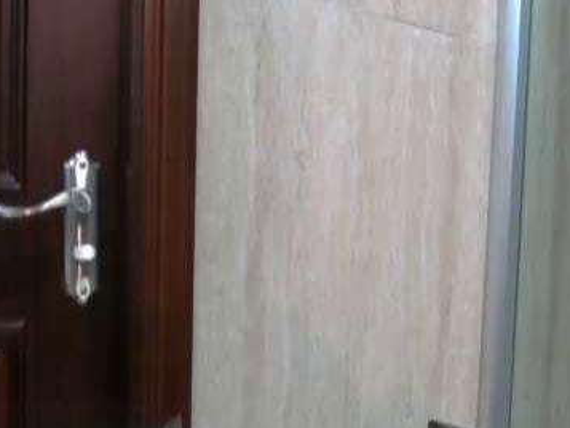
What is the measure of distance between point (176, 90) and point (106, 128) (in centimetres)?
13.4

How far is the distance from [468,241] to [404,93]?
20.7 centimetres

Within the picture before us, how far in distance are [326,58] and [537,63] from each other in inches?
14.60

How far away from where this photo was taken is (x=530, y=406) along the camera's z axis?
0.851 meters

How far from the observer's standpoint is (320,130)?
0.713 m

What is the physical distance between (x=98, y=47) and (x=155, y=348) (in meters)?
0.308

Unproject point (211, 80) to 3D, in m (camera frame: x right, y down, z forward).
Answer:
(-0.091, -0.123, 0.650)

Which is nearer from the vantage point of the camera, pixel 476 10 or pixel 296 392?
pixel 296 392

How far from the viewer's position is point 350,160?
732 mm

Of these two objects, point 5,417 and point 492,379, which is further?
point 492,379

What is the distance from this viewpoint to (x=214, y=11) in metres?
0.653

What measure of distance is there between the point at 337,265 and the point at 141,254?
26.7 centimetres

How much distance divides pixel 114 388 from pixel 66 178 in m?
0.217

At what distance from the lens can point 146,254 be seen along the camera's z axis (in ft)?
1.990

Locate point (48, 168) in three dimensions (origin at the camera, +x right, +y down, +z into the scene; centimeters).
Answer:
(-30.2, -4.3, 66.2)

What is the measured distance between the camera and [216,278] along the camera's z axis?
2.139 ft

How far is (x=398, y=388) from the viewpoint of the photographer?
767 millimetres

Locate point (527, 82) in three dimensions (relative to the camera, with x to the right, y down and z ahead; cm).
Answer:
(37.5, -15.2, 82.0)

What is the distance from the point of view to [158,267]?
1.982ft

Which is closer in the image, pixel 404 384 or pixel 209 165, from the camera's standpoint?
pixel 209 165

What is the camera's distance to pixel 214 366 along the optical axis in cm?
65.0
